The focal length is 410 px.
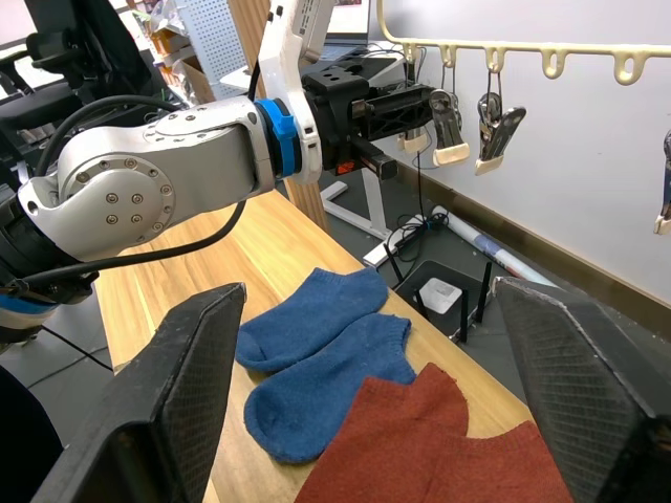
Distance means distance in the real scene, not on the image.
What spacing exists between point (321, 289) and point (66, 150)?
11.67 inches

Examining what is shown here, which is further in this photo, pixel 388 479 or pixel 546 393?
pixel 388 479

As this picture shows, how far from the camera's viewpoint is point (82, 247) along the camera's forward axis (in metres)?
0.219

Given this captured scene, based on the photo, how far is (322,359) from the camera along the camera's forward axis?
38.6 cm

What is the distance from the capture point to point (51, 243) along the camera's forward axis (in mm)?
214

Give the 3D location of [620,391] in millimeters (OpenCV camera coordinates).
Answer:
(42, 21, 60)

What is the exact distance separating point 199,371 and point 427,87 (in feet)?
0.827

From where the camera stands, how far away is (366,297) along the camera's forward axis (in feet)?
1.469

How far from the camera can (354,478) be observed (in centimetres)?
29.7

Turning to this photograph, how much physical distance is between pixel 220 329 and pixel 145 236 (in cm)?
16.9

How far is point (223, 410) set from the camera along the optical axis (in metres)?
0.086

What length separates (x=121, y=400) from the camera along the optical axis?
0.061 meters

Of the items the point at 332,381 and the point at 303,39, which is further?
the point at 332,381

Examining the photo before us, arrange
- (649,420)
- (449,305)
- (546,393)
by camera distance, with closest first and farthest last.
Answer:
1. (649,420)
2. (546,393)
3. (449,305)

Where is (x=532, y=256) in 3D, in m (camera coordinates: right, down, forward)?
(0.574, 0.018, 1.206)

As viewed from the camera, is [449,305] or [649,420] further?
[449,305]

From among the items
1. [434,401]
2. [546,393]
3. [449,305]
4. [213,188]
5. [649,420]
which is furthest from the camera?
[449,305]

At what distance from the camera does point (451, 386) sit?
0.337 m

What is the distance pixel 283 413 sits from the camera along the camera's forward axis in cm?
35.2

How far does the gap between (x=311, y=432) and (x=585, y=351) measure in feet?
1.009

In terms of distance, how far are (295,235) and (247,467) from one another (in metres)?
0.303

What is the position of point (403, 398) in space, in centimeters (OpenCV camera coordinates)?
(5.5, 12.2, 33.8)

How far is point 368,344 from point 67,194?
0.919 ft
